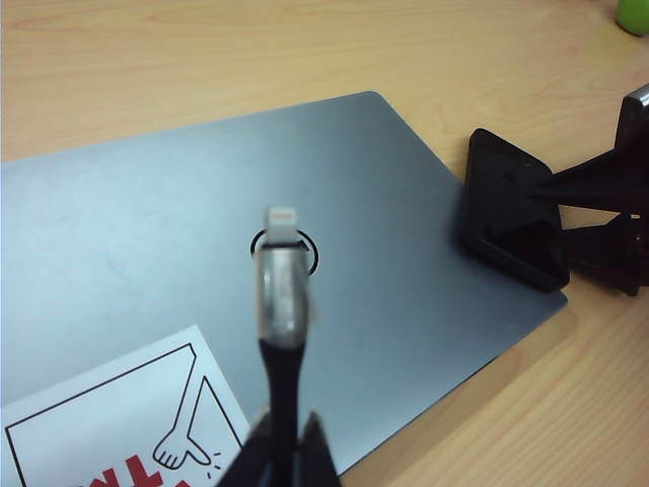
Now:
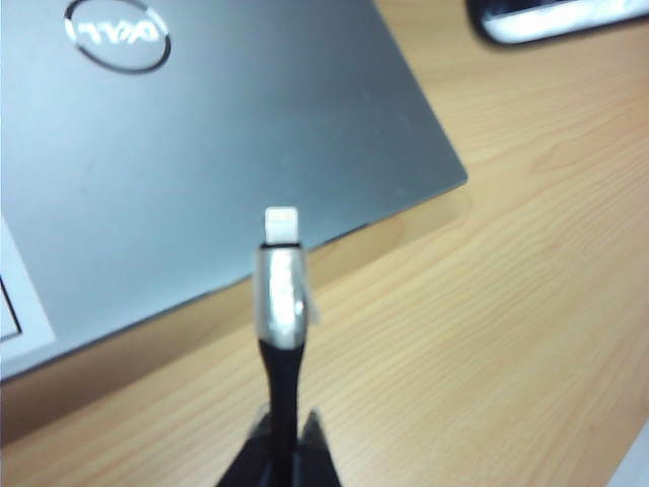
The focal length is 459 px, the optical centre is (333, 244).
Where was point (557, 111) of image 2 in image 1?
hidden
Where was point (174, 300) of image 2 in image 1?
[359, 455]
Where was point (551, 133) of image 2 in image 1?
hidden
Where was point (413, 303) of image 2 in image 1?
[547, 426]
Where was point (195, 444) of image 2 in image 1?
out of view
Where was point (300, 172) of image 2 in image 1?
[426, 329]
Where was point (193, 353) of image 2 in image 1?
out of view
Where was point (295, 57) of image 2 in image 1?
[401, 236]
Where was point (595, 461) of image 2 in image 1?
out of view
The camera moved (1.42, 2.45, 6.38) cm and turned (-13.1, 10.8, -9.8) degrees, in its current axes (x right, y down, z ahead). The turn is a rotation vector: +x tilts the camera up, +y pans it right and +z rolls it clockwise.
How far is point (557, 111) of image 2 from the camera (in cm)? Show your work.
In image 1: hidden, so can't triangulate
Depth ≈ 40.5 cm
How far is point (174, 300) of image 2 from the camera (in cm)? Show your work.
In image 1: (359, 455)
Lens distortion: small
With the camera's turn undone = (359, 455) rotated by (13.1, -10.8, 9.8) degrees = (248, 334)
Disparity in x = 248 − 174 = 74 px
Pixels from centre = 248 − 333 = -85 px
Depth = (focal length × move right − pixels from centre × move ahead) / disparity = (459 × 1.42 − (-85) × 6.38) / 74 = (651.78 − (-542.3)) / 74 = 1194.08 / 74 = 16.1 cm
